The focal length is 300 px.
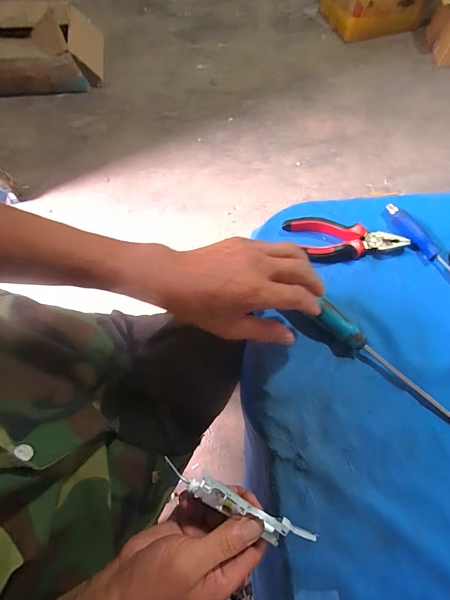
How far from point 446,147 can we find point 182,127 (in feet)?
3.656

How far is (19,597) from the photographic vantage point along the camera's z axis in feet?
0.921

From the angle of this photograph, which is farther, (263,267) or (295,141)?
(295,141)

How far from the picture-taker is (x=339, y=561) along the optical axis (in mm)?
259

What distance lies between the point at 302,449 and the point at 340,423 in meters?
0.050

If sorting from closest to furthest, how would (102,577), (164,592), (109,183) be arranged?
(164,592), (102,577), (109,183)

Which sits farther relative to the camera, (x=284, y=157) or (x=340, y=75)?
(x=340, y=75)

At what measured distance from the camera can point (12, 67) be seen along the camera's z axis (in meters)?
1.333

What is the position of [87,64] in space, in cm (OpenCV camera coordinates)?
(-55.5, -96.6, 137.4)

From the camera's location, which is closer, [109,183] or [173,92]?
[109,183]

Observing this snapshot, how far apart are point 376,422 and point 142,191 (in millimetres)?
1168

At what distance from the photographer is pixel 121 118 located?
4.468 ft

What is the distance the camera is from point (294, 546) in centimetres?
26.8

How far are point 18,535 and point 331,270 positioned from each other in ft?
1.366

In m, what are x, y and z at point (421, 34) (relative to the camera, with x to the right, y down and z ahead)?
(0.960, -1.273, 1.466)

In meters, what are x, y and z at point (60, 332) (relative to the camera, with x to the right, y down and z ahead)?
(-0.210, 0.046, 0.406)

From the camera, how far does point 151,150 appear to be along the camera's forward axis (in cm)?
130.7

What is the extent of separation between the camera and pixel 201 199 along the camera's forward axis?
1230 mm

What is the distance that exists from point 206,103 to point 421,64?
102.8 cm

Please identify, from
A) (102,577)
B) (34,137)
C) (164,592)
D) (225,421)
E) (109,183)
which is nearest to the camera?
(164,592)

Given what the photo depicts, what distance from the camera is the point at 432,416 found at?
30.2 centimetres

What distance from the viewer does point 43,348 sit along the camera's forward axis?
1.221ft

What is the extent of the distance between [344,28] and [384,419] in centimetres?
186.7
